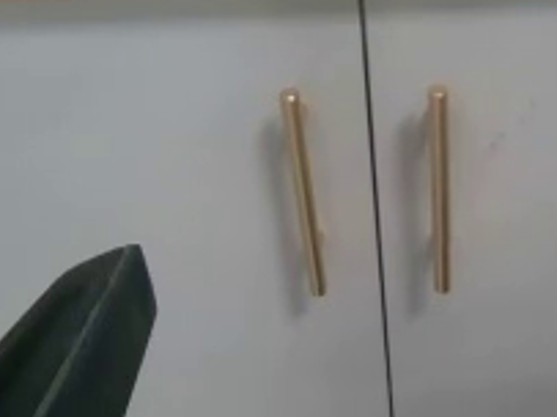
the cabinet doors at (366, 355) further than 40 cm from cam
yep
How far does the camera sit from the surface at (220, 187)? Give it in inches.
22.1 in
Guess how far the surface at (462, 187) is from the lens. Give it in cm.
54.6 cm
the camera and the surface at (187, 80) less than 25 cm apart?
nope
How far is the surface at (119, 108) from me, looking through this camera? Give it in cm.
53.3 cm
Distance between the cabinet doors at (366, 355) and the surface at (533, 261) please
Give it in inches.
5.7 in
